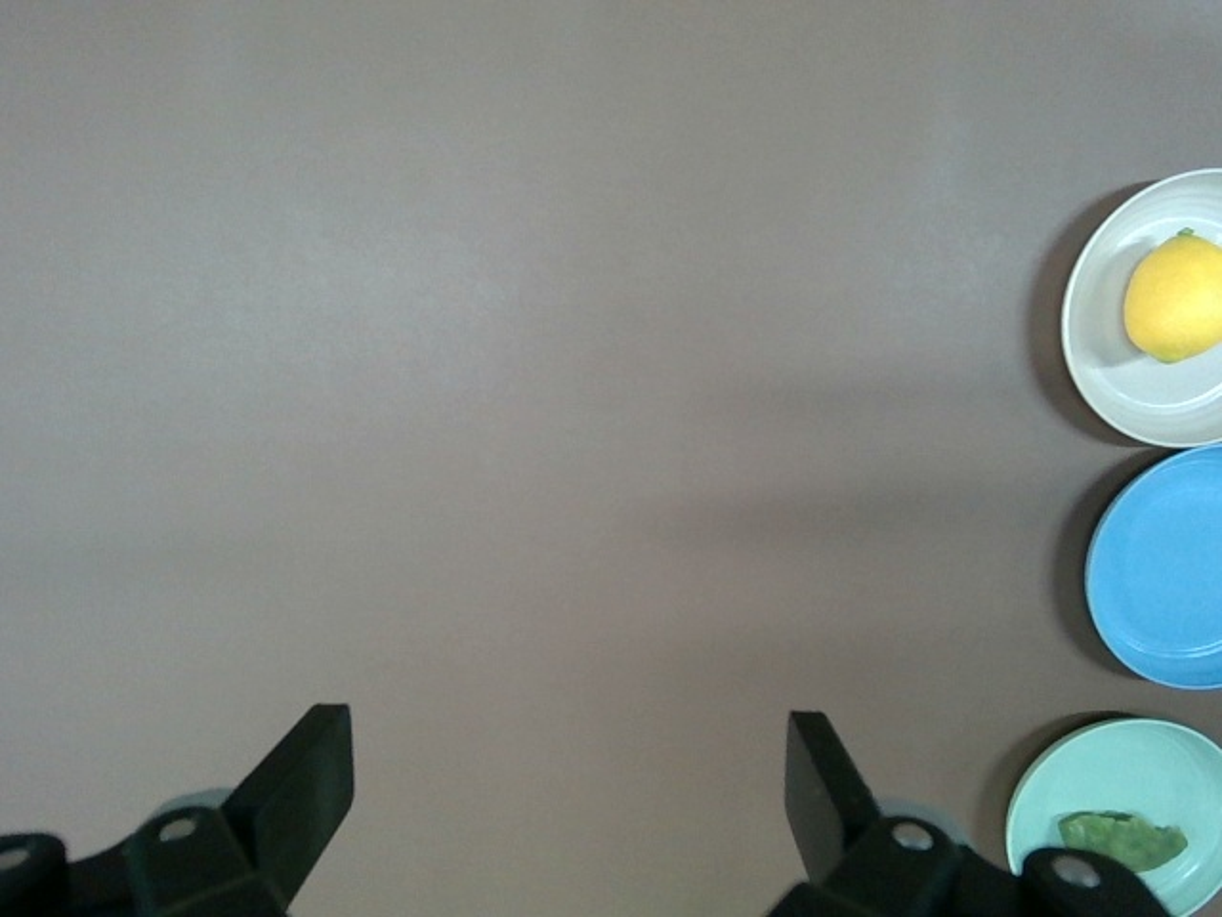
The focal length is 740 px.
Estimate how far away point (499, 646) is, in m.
0.591
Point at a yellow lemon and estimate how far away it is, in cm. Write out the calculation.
Location: (1173, 297)
Endpoints: (1173, 237), (1173, 362)
Apparent size = 362 − 237 = 125 px
True size ≈ 8.5 cm
Depth = focal length × true size ÷ apparent size = 740 × 8.5 ÷ 125 = 50.3 cm
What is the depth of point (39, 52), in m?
0.512
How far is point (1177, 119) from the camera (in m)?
0.534
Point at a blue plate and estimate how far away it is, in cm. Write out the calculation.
Location: (1156, 545)
Endpoints: (1154, 467), (1154, 681)
Apparent size = 681 − 467 = 214 px
True size ≈ 17.4 cm
Depth = focal length × true size ÷ apparent size = 740 × 17.4 ÷ 214 = 60.2 cm
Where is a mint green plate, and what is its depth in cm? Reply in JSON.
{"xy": [1152, 768], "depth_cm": 60.9}
